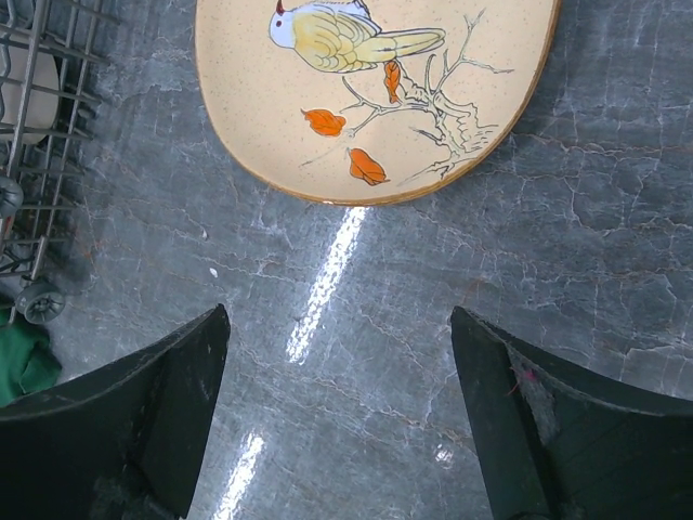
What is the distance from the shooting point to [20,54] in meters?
0.30

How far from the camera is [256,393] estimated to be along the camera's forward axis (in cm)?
29.4

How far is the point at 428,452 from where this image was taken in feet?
0.81

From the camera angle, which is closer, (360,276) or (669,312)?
(669,312)

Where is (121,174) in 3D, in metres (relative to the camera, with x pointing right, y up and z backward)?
(-0.172, 0.066, -0.325)

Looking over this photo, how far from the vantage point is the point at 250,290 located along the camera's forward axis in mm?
286

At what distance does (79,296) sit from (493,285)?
33.6cm

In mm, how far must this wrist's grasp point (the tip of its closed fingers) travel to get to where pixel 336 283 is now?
111

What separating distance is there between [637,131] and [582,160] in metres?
0.03

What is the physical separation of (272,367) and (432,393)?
109 millimetres

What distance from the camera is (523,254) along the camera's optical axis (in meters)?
0.21

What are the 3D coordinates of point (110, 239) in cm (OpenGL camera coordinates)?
(-18.8, 1.7, -33.8)

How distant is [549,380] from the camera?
8.4 centimetres

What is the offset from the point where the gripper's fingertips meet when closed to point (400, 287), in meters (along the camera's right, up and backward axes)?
(0.034, 0.005, -0.094)

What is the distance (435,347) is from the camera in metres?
0.24

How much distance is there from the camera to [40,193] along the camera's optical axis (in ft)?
1.15

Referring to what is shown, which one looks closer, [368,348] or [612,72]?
[612,72]

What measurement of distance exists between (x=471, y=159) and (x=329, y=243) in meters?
0.10

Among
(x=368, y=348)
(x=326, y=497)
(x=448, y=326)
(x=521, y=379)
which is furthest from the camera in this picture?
(x=326, y=497)

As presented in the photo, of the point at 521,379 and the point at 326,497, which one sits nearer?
the point at 521,379

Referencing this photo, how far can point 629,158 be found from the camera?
192 mm

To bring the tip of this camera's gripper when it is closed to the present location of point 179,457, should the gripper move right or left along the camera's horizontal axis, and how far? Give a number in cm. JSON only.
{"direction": "left", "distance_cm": 3.9}

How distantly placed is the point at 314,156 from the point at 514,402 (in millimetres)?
179

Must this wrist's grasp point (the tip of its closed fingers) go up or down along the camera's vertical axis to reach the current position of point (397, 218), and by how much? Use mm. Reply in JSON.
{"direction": "up", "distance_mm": 45}

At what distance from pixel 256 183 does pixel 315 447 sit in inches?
7.01

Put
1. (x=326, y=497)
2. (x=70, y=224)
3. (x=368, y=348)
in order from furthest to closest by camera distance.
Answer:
(x=70, y=224) → (x=326, y=497) → (x=368, y=348)

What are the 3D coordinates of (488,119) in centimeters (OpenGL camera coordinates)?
(6.7, 6.5, -19.5)
